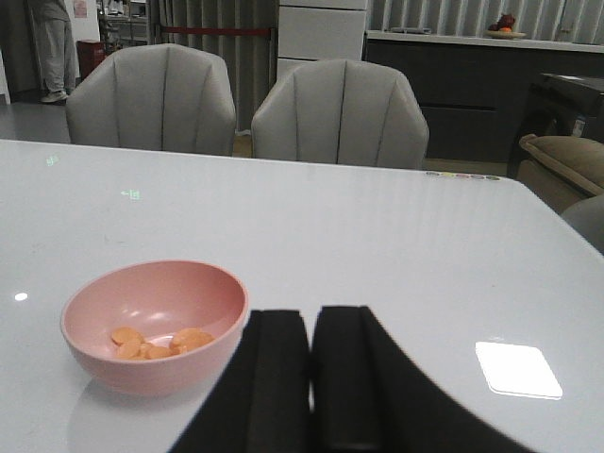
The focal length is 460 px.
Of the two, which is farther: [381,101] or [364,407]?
[381,101]

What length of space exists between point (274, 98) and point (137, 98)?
1.398ft

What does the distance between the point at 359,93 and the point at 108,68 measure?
0.72 metres

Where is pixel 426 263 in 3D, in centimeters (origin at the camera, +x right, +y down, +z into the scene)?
(15.2, 5.8, 55.8)

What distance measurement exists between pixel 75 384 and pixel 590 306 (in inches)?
19.46

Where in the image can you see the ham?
[159, 352]

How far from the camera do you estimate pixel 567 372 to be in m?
0.39

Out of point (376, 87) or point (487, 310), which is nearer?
point (487, 310)

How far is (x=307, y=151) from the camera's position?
1.33 meters

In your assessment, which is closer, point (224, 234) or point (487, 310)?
point (487, 310)

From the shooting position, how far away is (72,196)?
0.69 meters

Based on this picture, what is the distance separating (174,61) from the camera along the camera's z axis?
1.38 metres

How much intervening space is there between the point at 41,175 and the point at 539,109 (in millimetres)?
1895

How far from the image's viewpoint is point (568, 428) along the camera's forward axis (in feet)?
1.10

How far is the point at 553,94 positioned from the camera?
74.21 inches

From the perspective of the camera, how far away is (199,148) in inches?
53.36

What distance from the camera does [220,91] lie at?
4.278ft

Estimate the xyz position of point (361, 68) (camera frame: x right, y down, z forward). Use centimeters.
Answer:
(17.7, -41.6, 131.9)
